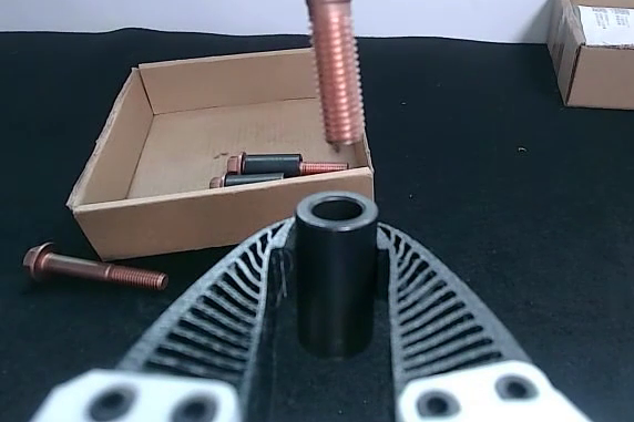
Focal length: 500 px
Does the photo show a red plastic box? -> no
